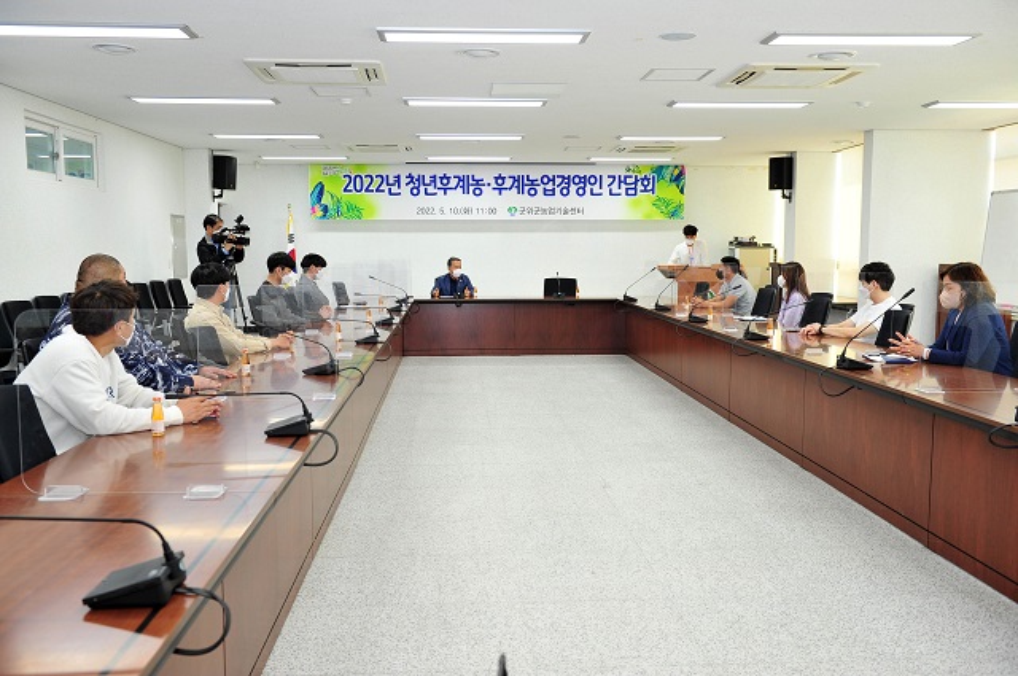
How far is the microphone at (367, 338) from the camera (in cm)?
705.6
